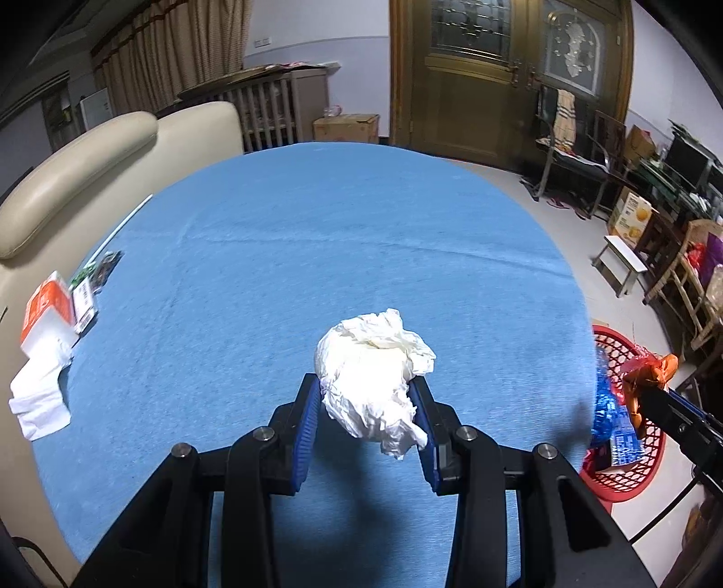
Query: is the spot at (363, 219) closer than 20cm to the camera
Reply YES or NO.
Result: NO
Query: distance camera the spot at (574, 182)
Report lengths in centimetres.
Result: 186.9cm
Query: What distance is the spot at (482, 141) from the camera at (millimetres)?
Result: 2026mm
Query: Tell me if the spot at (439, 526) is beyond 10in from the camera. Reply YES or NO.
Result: NO
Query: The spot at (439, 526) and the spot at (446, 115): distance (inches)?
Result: 105.9in
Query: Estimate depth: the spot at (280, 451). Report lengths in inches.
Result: 2.8in
